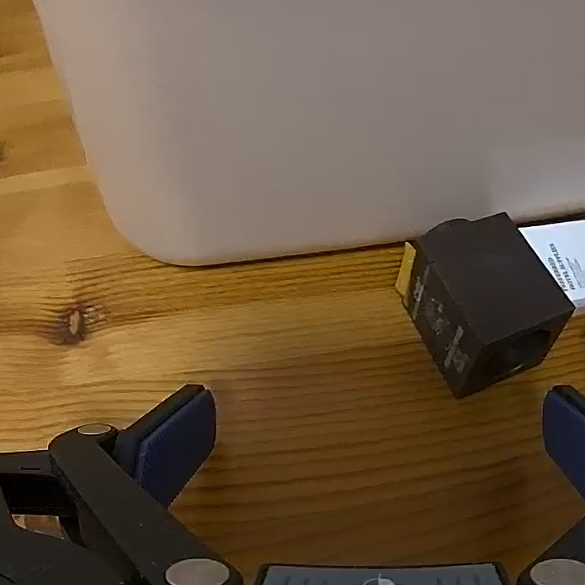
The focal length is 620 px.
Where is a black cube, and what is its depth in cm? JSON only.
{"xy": [485, 307], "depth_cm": 16.5}
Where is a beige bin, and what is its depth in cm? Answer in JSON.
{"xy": [324, 20], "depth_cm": 12.3}
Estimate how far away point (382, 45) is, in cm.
13.2
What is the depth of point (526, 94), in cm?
15.6
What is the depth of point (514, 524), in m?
0.157
